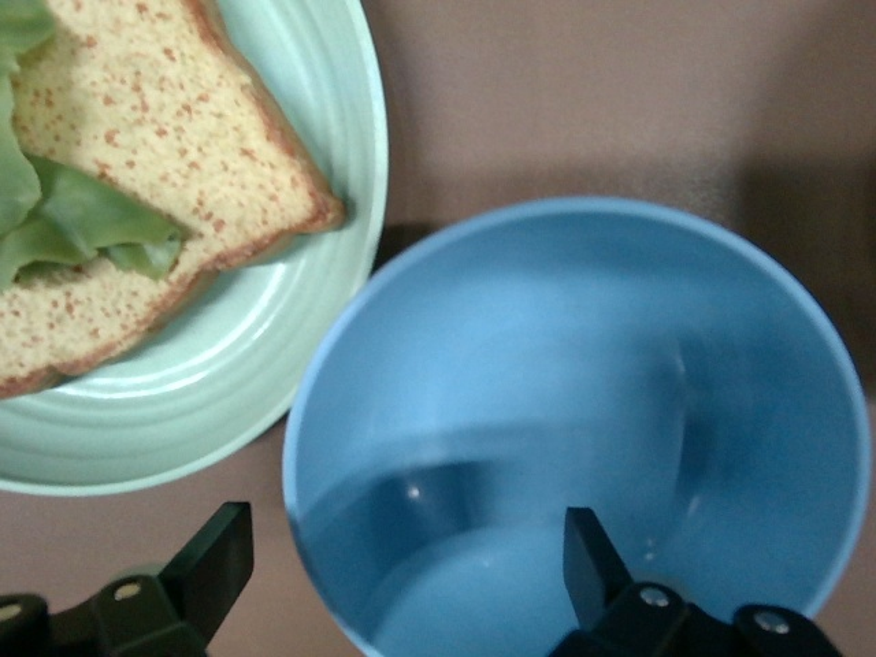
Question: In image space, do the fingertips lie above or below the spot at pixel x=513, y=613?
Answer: above

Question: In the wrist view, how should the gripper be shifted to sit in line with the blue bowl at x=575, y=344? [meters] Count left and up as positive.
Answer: (-0.053, +0.058)

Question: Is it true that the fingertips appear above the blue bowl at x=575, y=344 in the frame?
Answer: no

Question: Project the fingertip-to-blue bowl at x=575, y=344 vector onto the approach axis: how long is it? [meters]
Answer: 0.010

